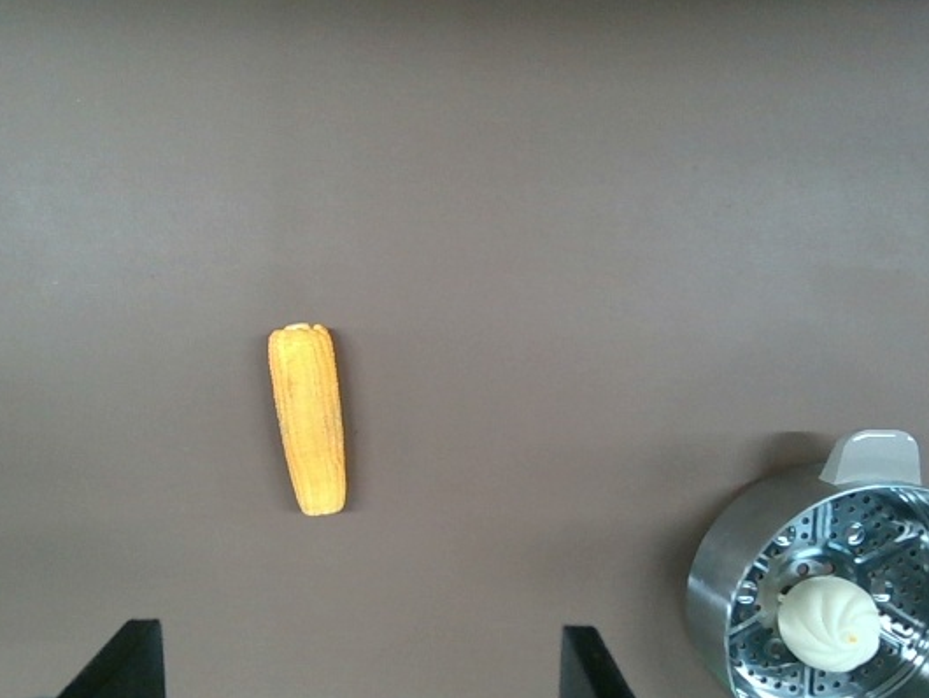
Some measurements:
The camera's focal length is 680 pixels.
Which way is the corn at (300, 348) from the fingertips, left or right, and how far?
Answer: It comes to 0.072 m to the left.
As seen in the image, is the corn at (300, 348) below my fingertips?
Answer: No.
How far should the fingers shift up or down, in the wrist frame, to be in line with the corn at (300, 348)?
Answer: Estimate: 0.053 m up.
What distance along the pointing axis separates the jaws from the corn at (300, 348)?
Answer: 0.369 m forward.
